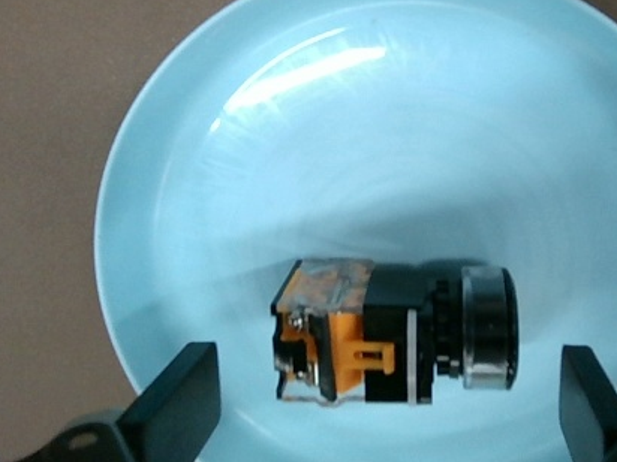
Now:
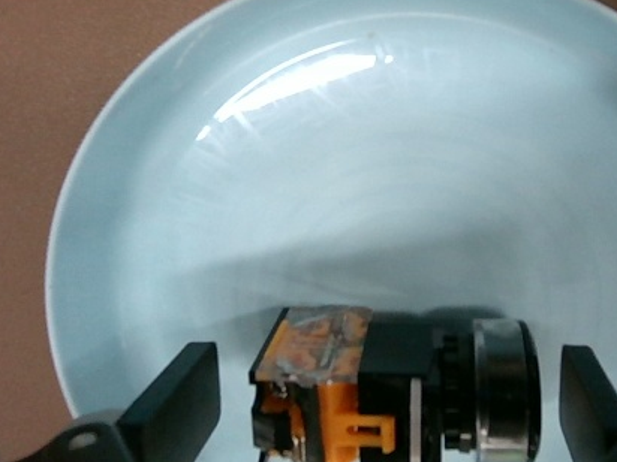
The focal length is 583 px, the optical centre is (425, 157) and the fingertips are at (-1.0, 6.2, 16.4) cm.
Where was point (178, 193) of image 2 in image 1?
[206, 159]
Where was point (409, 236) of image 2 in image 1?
[407, 197]
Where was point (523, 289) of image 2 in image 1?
[506, 242]
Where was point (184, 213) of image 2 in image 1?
[212, 176]
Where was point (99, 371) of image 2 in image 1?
[141, 321]
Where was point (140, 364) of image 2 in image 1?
[174, 312]
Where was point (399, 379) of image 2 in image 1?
[398, 310]
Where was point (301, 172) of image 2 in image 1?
[313, 140]
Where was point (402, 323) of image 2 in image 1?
[400, 271]
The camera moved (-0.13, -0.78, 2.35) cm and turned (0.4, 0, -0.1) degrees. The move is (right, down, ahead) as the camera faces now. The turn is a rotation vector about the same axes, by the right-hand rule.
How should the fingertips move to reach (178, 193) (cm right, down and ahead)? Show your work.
Match in image 1: (206, 159)
Lens distortion: small
Without the rotation = (206, 159) rotated by (-0.4, 0, 0.1) degrees = (206, 163)
Parallax in y = 163 − 193 = -30 px
Pixels from centre = 163 − 157 = 6 px
Depth = (focal length × move down − pixels from centre × move ahead) ÷ parallax = (583 × (-0.78) − 6 × 2.35) ÷ (-30) = (-454.74 − 14.1) ÷ (-30) = -468.84 ÷ (-30) = 15.6 cm
Right of the camera = (x − centre x) × depth ÷ focal length = (178 − 425) × 15.6 ÷ 583 = -6.6 cm
Down from the camera = (y − centre y) × depth ÷ focal length = (193 − 157) × 15.6 ÷ 583 = 1.0 cm
Offset = (right, down, depth) − fingertips = (-6.6, 1.0, 15.6) − (-1.0, 6.2, 16.4) = (-5.6, -5.2, -0.8) cm
Would the fingertips close on that exact spot? no
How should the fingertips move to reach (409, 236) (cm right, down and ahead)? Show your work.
Match in image 1: (407, 197)
Lens distortion: small
Without the rotation = (407, 197) rotated by (-0.4, 0, 0.1) degrees = (407, 201)
Parallax in y = 201 − 236 = -35 px
Pixels from centre = 201 − 157 = 44 px
Depth = (focal length × move down − pixels from centre × move ahead) ÷ parallax = (583 × (-0.78) − 44 × 2.35) ÷ (-35) = (-454.74 − 103.4) ÷ (-35) = -558.14 ÷ (-35) = 15.9 cm
Right of the camera = (x − centre x) × depth ÷ focal length = (409 − 425) × 15.9 ÷ 583 = -0.4 cm
Down from the camera = (y − centre y) × depth ÷ focal length = (236 − 157) × 15.9 ÷ 583 = 2.2 cm
Offset = (right, down, depth) − fingertips = (-0.4, 2.2, 15.9) − (-1.0, 6.2, 16.4) = (0.6, -4.0, -0.5) cm
Would the fingertips close on that exact spot? no
